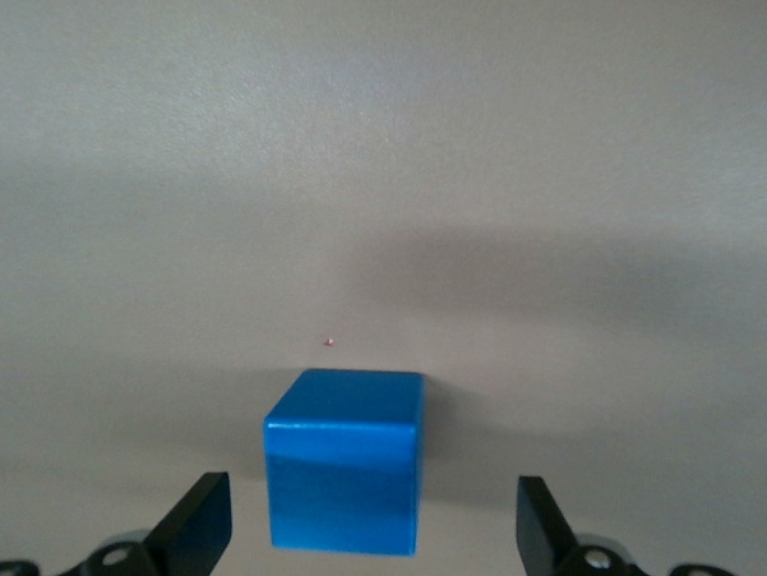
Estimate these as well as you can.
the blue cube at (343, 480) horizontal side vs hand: left
